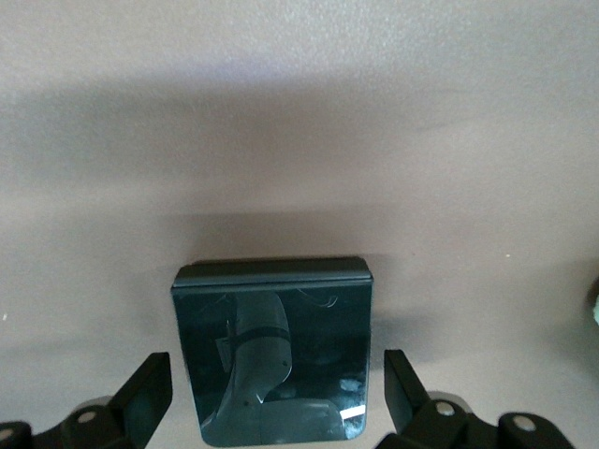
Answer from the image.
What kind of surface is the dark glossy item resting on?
A plain, pale greyish surface

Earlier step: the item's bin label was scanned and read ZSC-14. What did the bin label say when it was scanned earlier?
ZSC-14

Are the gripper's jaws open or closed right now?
Open

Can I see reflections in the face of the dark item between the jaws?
Yes

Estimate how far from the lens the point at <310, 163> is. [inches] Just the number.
5.0

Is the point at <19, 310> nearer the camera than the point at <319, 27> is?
no

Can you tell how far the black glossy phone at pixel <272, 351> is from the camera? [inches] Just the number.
5.3

